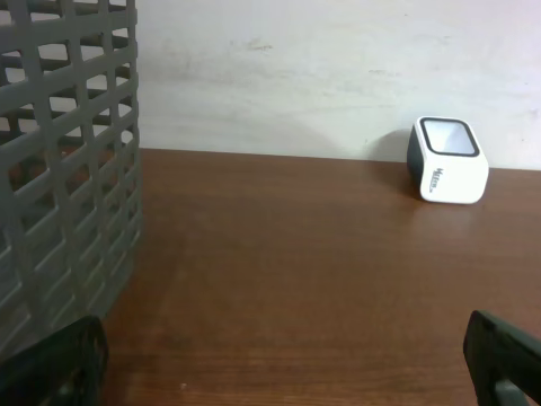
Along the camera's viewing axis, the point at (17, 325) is 18.1 cm out.
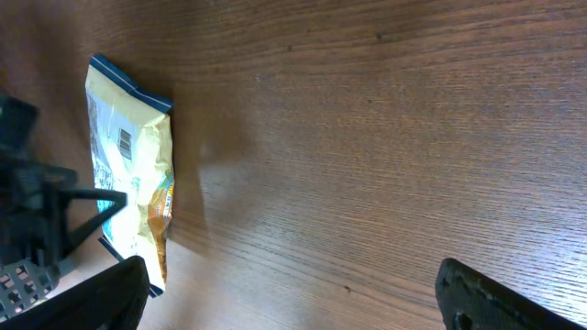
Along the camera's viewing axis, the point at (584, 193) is 13.8 cm out.
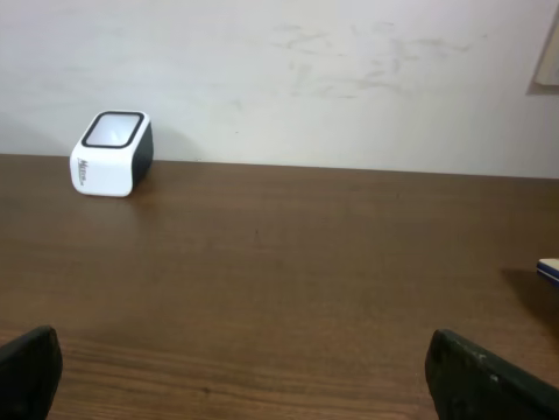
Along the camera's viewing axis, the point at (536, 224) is 50.8 cm out.
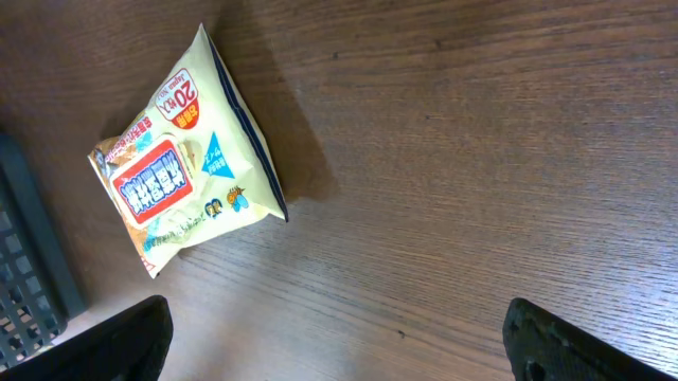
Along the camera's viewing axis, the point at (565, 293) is 17.0 cm out.
